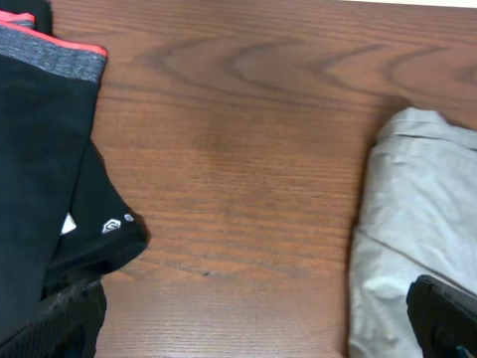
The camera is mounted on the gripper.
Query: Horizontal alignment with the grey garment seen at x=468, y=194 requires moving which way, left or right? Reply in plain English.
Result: Right!
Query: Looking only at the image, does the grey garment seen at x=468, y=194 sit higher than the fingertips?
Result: Yes.
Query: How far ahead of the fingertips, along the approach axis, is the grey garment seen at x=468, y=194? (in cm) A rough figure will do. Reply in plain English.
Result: That'd be 25 centimeters.
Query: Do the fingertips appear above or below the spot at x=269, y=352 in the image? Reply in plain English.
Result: In the image, the fingertips are above the spot at x=269, y=352.
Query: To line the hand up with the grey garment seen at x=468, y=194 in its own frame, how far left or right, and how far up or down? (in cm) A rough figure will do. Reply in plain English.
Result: It's 24 centimeters to the right and 10 centimeters down.
